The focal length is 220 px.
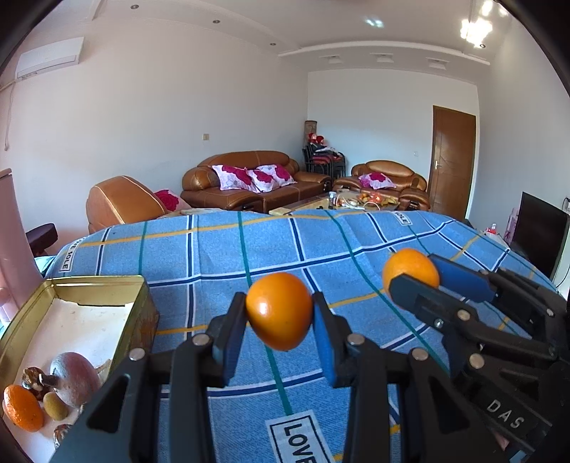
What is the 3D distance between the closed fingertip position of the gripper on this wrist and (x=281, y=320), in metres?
0.032

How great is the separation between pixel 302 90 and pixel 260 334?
486.9 centimetres

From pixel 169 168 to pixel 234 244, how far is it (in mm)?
2465

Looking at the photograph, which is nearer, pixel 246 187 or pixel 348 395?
pixel 348 395

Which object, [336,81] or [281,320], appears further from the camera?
[336,81]

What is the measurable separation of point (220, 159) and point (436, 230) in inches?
105.17

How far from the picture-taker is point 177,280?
268 mm

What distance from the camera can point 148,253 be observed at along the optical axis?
0.277 m

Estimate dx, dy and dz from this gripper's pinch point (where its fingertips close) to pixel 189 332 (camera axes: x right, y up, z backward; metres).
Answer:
(-0.094, -0.059, -0.073)

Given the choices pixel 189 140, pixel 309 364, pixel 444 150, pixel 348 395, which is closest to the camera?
pixel 348 395

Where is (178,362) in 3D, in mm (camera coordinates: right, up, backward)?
(-35, -42, -63)

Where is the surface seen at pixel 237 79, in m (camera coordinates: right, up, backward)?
(-0.610, 2.442, -2.515)

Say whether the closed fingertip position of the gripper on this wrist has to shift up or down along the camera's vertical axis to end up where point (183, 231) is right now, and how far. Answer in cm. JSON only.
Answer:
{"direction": "up", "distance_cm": 5.4}

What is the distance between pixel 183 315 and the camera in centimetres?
22.9

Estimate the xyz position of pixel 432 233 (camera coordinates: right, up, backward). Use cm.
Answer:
(31.5, 2.1, -36.6)

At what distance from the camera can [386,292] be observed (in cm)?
11.9

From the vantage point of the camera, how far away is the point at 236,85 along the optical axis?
256.0 centimetres

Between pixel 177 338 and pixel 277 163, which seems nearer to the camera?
pixel 177 338

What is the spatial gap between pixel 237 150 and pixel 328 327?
10.749 ft

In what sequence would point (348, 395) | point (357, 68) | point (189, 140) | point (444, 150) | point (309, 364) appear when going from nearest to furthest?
point (348, 395), point (309, 364), point (189, 140), point (444, 150), point (357, 68)

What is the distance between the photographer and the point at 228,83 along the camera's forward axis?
243.8cm

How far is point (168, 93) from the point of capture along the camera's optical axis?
1.862 meters

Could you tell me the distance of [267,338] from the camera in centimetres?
10.1

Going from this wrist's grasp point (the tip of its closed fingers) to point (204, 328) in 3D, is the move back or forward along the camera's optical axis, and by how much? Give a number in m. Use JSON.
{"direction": "forward", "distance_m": 0.077}

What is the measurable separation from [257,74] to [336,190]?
2.342 meters

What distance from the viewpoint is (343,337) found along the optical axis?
8.1cm

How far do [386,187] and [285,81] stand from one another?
2683mm
